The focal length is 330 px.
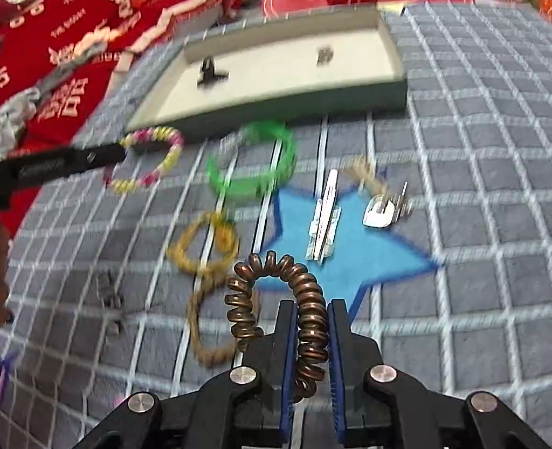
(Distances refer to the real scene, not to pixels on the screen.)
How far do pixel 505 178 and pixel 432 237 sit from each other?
0.080 m

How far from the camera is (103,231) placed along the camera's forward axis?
0.287 meters

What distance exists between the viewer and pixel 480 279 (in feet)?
0.542

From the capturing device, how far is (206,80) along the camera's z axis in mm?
379

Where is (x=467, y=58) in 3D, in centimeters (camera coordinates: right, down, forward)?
(21.2, -19.1, 29.6)

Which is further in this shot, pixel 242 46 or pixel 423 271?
pixel 242 46

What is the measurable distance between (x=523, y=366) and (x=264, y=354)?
0.146 metres

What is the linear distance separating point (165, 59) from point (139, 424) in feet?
1.967

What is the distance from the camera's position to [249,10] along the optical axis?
2.227 m

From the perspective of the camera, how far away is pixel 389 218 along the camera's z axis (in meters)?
0.206

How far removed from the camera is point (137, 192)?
11.92 inches

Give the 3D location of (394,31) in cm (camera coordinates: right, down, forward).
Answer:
(15.2, -26.0, 37.0)

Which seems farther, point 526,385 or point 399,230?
point 399,230

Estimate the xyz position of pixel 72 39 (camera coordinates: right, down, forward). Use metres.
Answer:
(-1.137, -0.993, 1.350)

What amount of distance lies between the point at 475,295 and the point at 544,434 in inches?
3.69

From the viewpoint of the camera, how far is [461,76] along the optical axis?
277 mm

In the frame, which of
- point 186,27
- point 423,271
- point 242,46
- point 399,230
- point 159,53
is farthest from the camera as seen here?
point 186,27

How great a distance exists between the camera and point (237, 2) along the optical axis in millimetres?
2048

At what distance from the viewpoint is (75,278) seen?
0.263 metres

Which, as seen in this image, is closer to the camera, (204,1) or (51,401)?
(51,401)

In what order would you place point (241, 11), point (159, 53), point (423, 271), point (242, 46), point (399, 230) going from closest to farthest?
point (423, 271) → point (399, 230) → point (242, 46) → point (159, 53) → point (241, 11)

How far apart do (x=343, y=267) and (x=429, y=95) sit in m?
0.194

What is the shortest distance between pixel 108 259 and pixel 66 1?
2.032m
